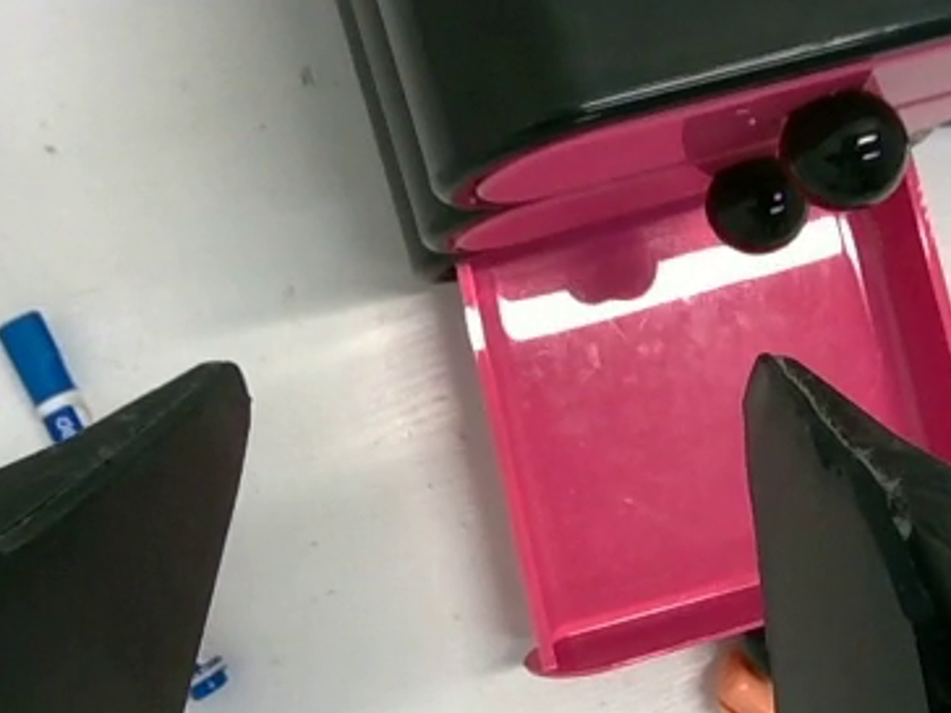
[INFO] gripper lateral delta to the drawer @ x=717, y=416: Right 8.1 centimetres.
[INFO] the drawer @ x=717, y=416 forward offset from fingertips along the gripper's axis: 11.5 centimetres.
